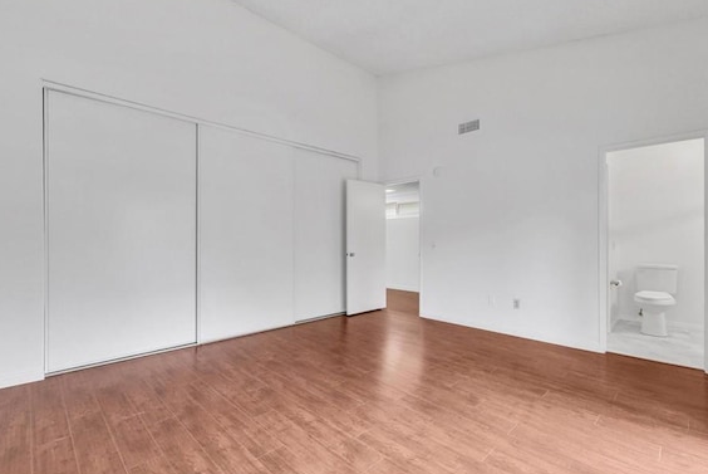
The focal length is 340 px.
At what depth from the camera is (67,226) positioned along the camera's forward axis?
3063 millimetres

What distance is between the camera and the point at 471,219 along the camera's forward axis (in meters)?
4.55

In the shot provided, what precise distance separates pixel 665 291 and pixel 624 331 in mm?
745

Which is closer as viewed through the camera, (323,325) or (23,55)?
(23,55)

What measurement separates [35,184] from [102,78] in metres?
1.10

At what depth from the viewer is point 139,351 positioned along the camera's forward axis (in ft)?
11.3

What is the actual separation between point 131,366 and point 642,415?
163 inches

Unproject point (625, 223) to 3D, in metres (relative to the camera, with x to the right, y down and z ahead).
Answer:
(3.83, -0.19, 4.64)

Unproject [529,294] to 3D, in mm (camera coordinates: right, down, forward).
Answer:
(2118, 696, 4020)

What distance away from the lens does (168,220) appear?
11.9 feet

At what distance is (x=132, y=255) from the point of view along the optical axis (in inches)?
134

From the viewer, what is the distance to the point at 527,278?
4036 millimetres

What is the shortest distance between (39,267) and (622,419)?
14.9ft

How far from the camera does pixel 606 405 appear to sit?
238cm

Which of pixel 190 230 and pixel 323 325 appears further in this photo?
pixel 323 325

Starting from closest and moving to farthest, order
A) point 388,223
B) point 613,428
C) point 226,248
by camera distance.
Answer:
point 613,428 < point 226,248 < point 388,223

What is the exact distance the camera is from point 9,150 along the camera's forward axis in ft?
9.21

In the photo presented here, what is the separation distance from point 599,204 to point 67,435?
189 inches

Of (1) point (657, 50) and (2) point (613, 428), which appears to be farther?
(1) point (657, 50)

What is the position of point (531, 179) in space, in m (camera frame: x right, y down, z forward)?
(2.14, -0.69, 4.01)

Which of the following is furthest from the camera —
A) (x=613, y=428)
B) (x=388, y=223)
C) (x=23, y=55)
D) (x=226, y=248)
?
(x=388, y=223)

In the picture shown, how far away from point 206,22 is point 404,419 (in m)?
4.36

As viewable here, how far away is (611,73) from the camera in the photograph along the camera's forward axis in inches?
136
